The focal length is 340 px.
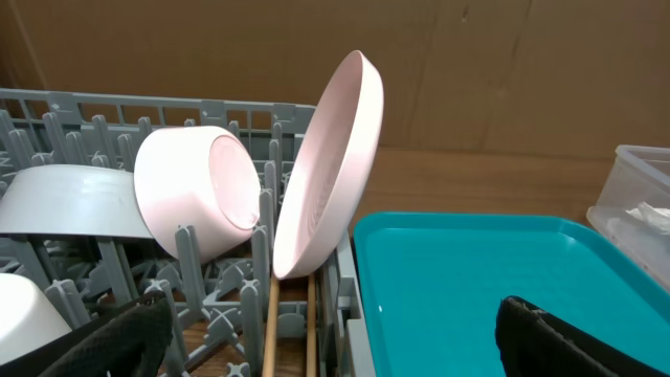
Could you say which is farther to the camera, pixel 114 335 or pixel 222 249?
pixel 222 249

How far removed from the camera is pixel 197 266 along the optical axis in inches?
9.95

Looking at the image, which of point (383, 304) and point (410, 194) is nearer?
point (383, 304)

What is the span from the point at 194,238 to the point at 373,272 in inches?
6.99

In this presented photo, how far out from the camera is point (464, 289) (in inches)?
13.09

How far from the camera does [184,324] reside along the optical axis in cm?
26.8

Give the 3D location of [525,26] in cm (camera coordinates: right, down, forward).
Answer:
(29.2, -25.3, 52.1)

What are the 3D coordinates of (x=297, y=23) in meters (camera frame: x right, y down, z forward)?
(-0.058, -0.249, 0.508)

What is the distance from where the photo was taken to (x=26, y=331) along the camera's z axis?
0.469 feet

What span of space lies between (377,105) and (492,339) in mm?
224

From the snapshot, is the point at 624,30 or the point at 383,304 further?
the point at 624,30

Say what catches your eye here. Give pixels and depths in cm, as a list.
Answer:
- chopsticks [270,325]: 24.2 cm

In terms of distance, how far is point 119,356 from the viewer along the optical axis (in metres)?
0.07

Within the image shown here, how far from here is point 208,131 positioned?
0.890ft

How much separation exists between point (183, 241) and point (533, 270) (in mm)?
346

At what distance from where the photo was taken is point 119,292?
25.4cm

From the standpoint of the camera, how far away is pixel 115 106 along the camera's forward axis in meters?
0.47

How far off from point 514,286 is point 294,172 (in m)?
0.25
